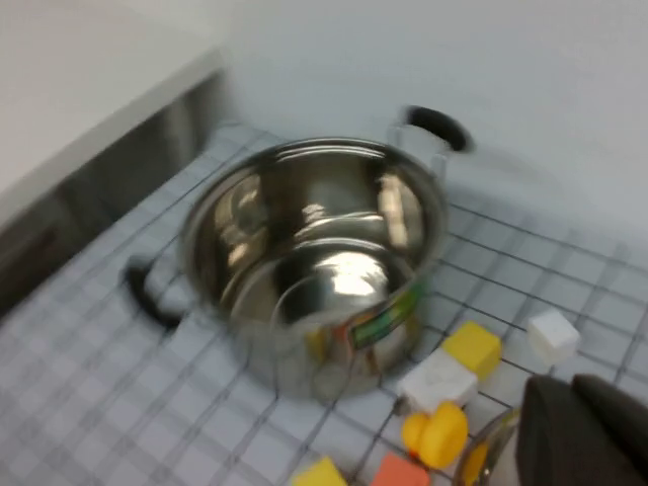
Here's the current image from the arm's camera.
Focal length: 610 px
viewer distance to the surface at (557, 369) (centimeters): 54.5
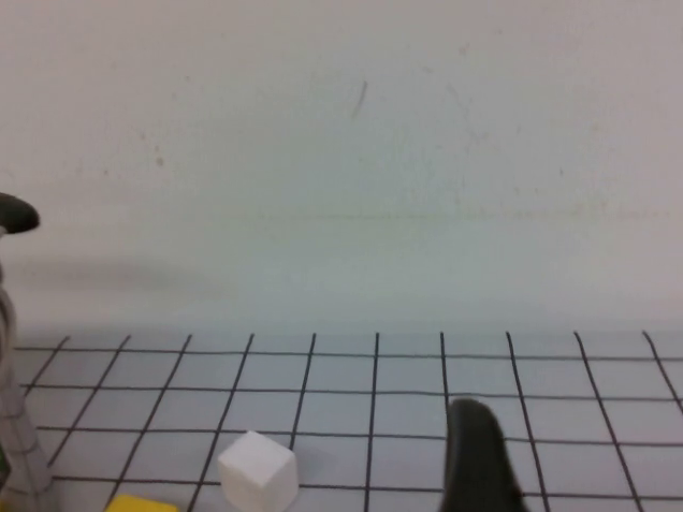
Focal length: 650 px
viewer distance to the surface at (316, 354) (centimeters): 49.1
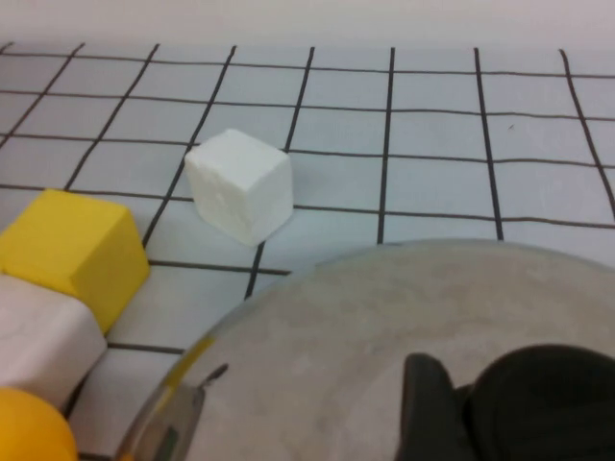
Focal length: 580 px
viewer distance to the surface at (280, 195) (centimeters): 24.9
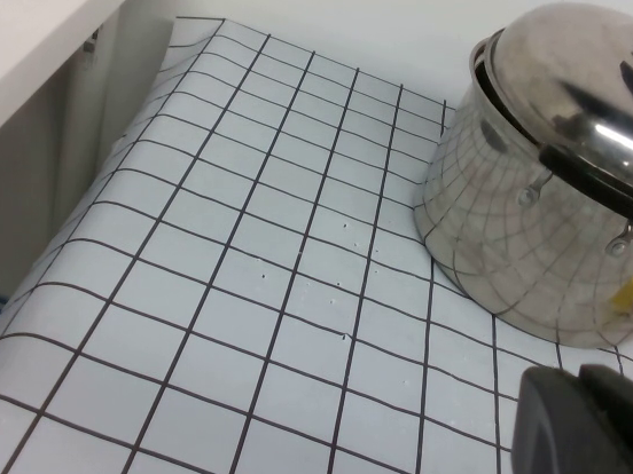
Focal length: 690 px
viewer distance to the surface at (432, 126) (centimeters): 73.1
